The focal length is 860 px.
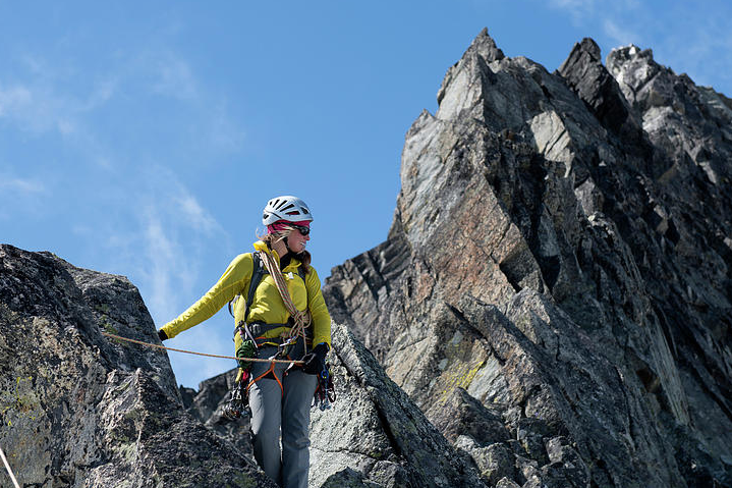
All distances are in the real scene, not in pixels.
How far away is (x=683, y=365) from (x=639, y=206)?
1213 centimetres

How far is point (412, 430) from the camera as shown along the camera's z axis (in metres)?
11.7

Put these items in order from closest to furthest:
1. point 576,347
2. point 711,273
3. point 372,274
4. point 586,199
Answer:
point 576,347 < point 586,199 < point 711,273 < point 372,274

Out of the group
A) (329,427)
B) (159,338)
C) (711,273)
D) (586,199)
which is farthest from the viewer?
(711,273)

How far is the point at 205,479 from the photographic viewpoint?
7.40 meters

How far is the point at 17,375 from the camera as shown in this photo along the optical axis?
8621 mm

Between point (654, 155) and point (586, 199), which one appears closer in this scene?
point (586, 199)

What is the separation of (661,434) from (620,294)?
17.9 ft

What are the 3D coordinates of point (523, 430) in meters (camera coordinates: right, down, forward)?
(3.06, 3.61, 16.72)

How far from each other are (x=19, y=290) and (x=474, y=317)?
1275 centimetres

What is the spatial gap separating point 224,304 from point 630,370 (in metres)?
18.2

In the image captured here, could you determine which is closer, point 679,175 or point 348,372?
point 348,372

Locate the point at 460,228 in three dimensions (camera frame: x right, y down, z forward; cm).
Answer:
(302, -49, 2734)

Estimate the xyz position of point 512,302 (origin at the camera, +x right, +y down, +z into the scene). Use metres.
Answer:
(3.84, 1.52, 22.49)

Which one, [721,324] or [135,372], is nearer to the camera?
[135,372]

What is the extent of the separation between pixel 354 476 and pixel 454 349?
1015 centimetres

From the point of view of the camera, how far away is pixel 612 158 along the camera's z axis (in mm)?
45321

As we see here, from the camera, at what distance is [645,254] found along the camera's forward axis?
37.9m

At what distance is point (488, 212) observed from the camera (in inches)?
1054

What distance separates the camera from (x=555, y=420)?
17.1 metres

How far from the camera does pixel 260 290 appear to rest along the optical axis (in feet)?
31.2

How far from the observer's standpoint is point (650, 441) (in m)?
21.1

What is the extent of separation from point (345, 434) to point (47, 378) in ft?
14.5
